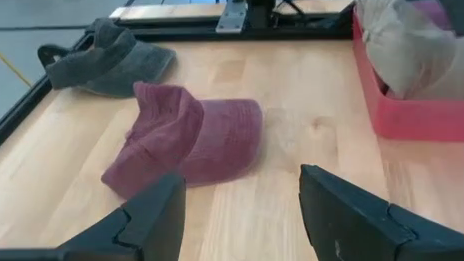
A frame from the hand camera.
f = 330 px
Which way should the beige cotton cap seen at (432, 50) be pushed to move it toward the nearest side edge of the photo, left or right?
A. right B. left
A. right
If one arm comes in from the left edge of the photo and another from the right, which arm is farther from the red plastic tray seen at (447, 117), left or right?
A. left B. right
A. left
